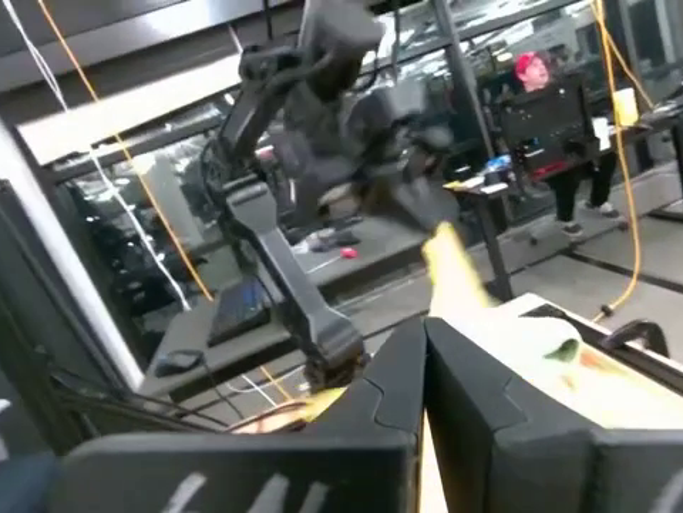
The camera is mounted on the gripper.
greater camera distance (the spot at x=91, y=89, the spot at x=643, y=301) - the spot at x=91, y=89
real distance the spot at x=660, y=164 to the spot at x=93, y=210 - 14.8 ft
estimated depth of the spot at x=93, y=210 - 11.8 ft
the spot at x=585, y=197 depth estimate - 11.0 ft
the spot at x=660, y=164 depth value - 11.8 ft
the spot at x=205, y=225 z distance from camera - 12.1 ft
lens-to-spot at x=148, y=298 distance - 12.2 ft
